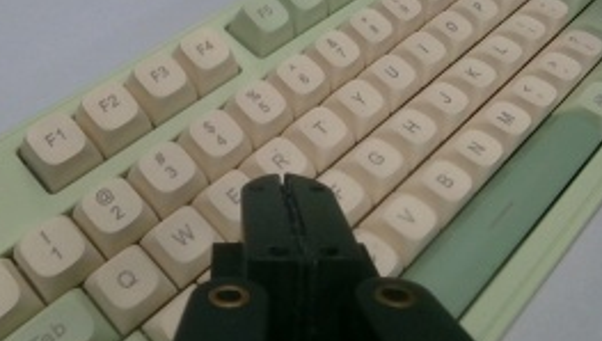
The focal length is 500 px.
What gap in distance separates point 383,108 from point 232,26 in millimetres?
62

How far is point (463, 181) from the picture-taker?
159 mm

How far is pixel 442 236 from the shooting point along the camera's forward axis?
0.499ft

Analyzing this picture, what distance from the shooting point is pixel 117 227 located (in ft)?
0.414

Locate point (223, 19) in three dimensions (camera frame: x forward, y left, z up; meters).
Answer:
(0.184, 0.029, 0.056)

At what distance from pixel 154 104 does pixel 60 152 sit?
32 millimetres

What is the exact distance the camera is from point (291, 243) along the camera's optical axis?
7.6 centimetres

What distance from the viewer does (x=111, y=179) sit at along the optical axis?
0.432 ft

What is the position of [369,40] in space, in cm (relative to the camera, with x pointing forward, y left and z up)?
(18.4, -2.4, 4.6)

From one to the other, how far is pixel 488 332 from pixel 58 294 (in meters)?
0.114

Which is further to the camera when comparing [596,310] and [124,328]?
[596,310]

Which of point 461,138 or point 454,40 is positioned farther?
point 454,40

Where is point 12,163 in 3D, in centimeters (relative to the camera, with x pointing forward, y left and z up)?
(13.6, 8.5, 0.2)

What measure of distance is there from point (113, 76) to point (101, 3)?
8.9 centimetres

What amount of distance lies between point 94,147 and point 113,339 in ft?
0.185

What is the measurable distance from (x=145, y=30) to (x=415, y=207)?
0.143 m

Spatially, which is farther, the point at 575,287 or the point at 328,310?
the point at 575,287

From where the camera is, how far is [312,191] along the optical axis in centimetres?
8.9

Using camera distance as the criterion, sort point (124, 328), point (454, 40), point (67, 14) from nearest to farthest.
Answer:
point (124, 328) → point (454, 40) → point (67, 14)

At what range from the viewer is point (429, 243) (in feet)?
0.491

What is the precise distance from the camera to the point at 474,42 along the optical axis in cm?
20.4

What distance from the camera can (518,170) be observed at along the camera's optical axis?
0.548 ft

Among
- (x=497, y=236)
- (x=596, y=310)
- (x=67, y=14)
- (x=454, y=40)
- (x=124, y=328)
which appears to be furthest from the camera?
(x=67, y=14)
